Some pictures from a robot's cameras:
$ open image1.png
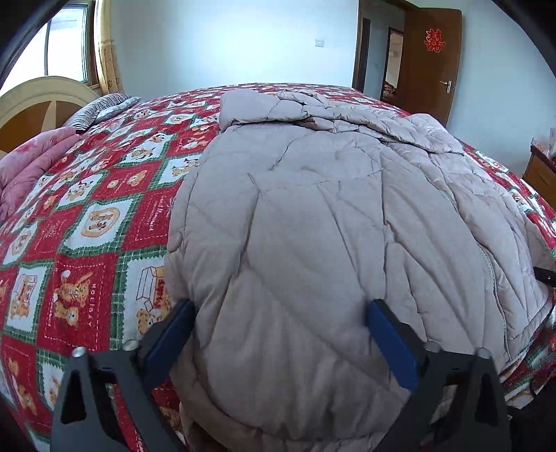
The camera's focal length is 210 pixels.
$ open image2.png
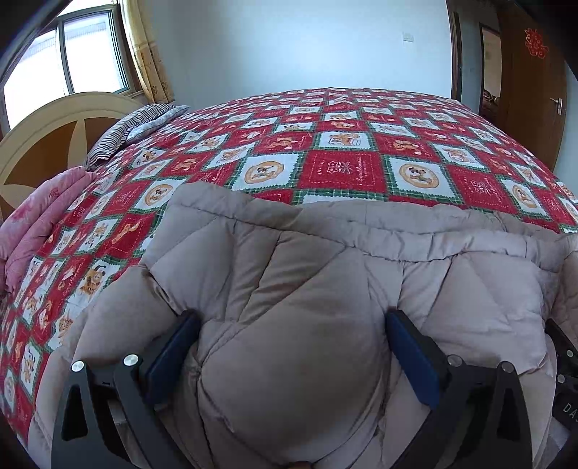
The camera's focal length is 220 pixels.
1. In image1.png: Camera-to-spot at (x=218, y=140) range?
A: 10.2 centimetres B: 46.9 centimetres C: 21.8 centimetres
C: 21.8 centimetres
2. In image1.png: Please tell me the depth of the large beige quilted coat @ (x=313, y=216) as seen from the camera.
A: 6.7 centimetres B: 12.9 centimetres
B: 12.9 centimetres
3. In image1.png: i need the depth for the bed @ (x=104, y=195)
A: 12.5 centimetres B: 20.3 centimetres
B: 20.3 centimetres
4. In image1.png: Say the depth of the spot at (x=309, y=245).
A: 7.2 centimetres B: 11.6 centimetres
B: 11.6 centimetres
